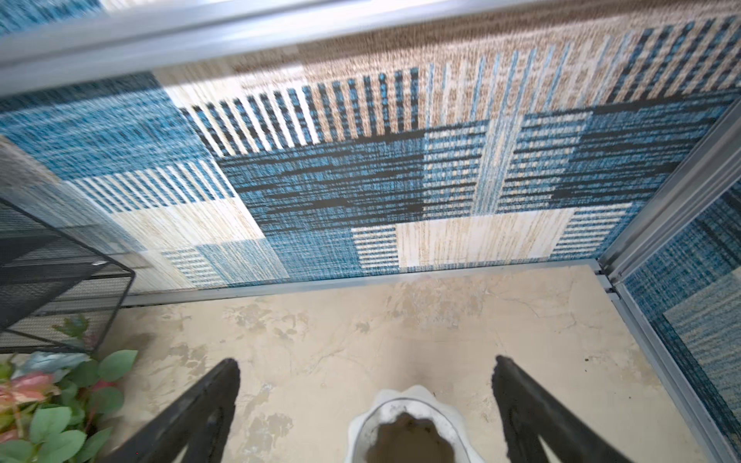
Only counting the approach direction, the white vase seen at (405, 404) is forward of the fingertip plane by 2.8 cm.
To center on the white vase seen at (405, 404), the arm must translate right.
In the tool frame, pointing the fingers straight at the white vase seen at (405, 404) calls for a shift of 2.1 cm to the right and 6.1 cm down.
